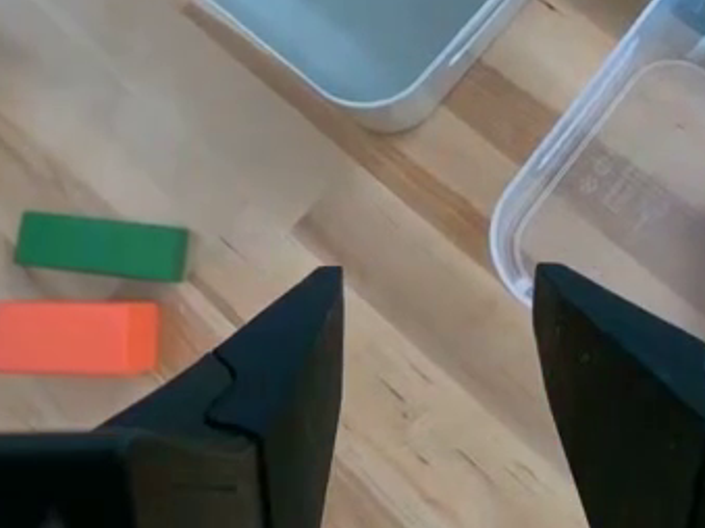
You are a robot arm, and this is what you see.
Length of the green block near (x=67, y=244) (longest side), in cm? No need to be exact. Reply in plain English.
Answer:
Lengthwise, the green block near (x=67, y=244) comes in at around 8 cm.
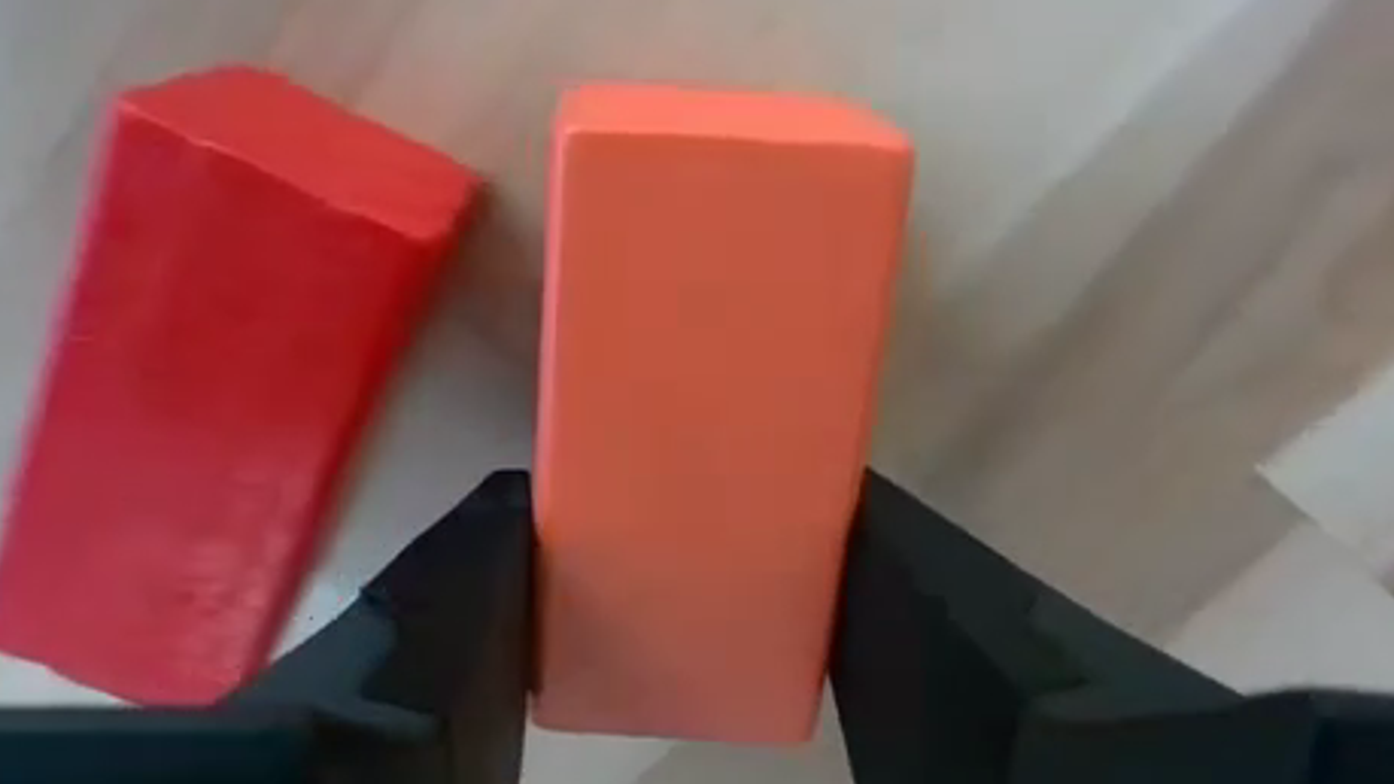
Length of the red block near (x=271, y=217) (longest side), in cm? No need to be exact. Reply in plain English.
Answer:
Lengthwise, the red block near (x=271, y=217) comes in at around 6 cm.
